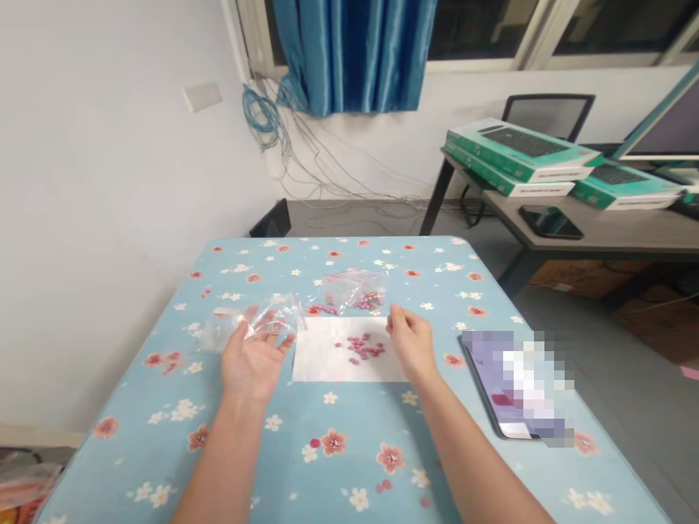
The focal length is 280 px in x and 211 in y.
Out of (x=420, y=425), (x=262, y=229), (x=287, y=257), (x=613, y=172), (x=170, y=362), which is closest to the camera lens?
(x=420, y=425)

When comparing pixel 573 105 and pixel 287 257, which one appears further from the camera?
pixel 573 105

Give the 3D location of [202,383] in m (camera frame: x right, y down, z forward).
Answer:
(-0.201, 0.220, 0.364)

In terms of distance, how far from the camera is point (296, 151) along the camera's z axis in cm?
190.7

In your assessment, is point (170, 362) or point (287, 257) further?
point (287, 257)

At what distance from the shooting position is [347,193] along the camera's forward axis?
2189mm

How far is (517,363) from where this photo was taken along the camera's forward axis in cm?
39.8

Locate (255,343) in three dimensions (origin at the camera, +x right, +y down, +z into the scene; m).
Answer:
(-0.125, 0.141, 0.356)

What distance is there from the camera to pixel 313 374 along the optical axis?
1.250 ft

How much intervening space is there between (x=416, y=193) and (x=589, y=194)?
65.17 inches

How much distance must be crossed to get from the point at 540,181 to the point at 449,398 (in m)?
0.698

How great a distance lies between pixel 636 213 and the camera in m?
0.685

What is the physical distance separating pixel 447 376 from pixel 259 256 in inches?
17.63

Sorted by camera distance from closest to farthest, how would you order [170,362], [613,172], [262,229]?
[170,362] < [613,172] < [262,229]

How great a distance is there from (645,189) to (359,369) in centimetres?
81.8

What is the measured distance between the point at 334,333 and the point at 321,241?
1.016 feet

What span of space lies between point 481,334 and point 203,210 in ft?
3.578

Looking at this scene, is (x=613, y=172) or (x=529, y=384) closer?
(x=529, y=384)

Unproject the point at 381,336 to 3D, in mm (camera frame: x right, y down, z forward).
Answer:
(47, 152, 436)

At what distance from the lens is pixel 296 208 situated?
81.69 inches

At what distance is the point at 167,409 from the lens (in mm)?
333

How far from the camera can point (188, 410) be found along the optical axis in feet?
1.098

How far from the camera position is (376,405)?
1.167ft
